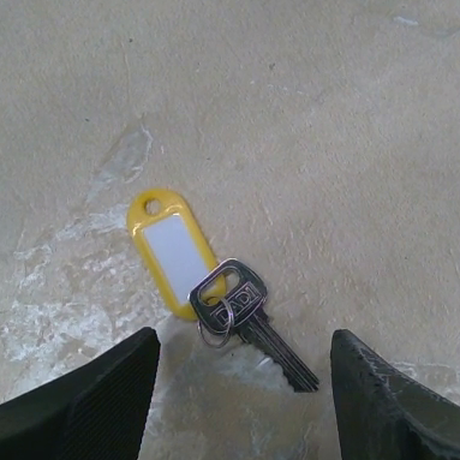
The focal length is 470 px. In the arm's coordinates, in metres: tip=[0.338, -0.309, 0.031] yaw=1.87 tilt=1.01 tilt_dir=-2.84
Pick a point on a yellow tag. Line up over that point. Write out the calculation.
Yellow tag: at (166, 234)
Where the gripper would land: (245, 341)
Offset right in the picture ≈ -0.027 m
Offset up in the picture ≈ 0.037 m
Picture right, in the arm's axes = (cos(yaw), sin(yaw)) = (cos(1.87), sin(1.87)) = (-0.295, 0.956)
Picture up, in the arm's axes = (-sin(yaw), cos(yaw)) = (-0.956, -0.295)
Move = offset right · picture right + offset up · picture up = -0.027 · (-0.295, 0.956) + 0.037 · (-0.956, -0.295) = (-0.027, -0.037) m
New position = tip + move = (0.338, -0.309) + (-0.027, -0.037) = (0.311, -0.346) m
Length of the move = √((-0.027)² + (-0.037)²) = 0.046 m
Lined up before the move (within 0.02 m)? 0.046 ≥ 0.02, so no
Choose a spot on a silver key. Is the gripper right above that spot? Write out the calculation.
Silver key: at (238, 312)
Where the gripper would land: (245, 341)
Offset right in the picture ≈ -0.002 m
Offset up in the picture ≈ 0.009 m
Picture right, in the arm's axes = (cos(yaw), sin(yaw)) = (cos(1.87), sin(1.87)) = (-0.295, 0.956)
Picture up, in the arm's axes = (-sin(yaw), cos(yaw)) = (-0.956, -0.295)
Move = offset right · picture right + offset up · picture up = -0.002 · (-0.295, 0.956) + 0.009 · (-0.956, -0.295) = (-0.008, -0.005) m
New position = tip + move = (0.338, -0.309) + (-0.008, -0.005) = (0.330, -0.314) m
Length of the move = √((-0.008)² + (-0.005)²) = 0.009 m
Lined up (within 0.02 m)? 0.009 < 0.02, so yes
